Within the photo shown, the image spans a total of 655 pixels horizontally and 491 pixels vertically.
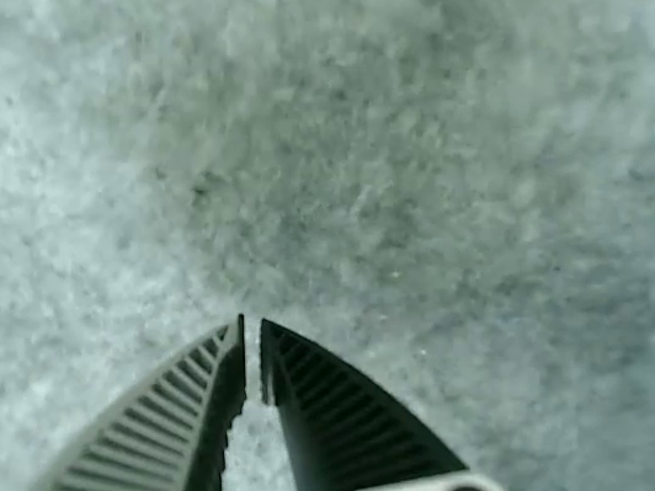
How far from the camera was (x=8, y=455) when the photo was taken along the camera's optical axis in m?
0.134

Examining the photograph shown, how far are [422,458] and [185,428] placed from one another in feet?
0.121

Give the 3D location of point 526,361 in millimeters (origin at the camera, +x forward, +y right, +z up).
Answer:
(126, 43, -25)

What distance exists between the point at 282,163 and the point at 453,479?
6.6cm

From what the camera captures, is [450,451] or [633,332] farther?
[633,332]

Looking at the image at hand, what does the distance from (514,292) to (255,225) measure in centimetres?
5.6

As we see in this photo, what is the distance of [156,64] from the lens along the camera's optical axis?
0.353 ft

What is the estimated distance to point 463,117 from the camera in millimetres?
111

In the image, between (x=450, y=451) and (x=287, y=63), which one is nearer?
(x=450, y=451)

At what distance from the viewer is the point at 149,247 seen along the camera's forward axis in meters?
0.118

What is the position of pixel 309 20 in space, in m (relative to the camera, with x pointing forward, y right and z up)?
(0.106, -0.003, 0.043)

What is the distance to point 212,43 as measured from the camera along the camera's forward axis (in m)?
0.107

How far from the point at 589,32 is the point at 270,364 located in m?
0.088

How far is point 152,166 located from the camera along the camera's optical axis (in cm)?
11.3

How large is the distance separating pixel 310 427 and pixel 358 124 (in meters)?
0.058

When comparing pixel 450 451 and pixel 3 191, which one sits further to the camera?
pixel 3 191

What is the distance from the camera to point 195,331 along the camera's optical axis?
0.407 feet

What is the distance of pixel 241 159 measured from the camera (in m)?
0.113

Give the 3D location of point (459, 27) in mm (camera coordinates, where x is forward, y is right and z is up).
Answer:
(106, 25, 41)

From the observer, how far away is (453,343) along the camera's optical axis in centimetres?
12.4
